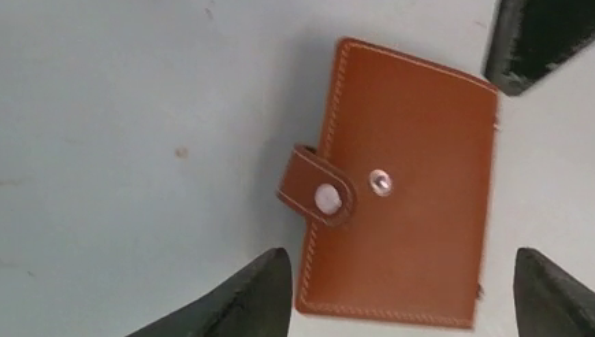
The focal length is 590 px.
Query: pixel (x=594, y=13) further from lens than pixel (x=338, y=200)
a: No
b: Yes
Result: a
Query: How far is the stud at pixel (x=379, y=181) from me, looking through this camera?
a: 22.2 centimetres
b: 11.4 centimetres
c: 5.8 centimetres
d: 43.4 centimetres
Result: a
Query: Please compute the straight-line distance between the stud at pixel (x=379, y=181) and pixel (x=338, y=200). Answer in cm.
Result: 2.3 centimetres
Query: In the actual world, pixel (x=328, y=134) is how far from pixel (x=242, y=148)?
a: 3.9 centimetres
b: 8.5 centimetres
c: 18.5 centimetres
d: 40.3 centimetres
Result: a
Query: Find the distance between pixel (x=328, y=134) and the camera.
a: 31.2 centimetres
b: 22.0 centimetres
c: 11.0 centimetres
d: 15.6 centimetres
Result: b
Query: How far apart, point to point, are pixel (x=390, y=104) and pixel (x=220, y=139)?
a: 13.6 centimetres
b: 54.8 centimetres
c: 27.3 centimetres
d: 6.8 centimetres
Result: d
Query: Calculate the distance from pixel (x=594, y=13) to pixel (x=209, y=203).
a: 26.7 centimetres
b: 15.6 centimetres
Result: b
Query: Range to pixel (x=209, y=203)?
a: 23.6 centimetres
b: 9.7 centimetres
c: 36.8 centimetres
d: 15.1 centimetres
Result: a
